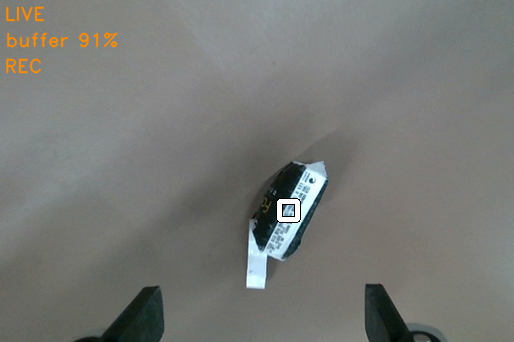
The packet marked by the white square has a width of 4.7cm.
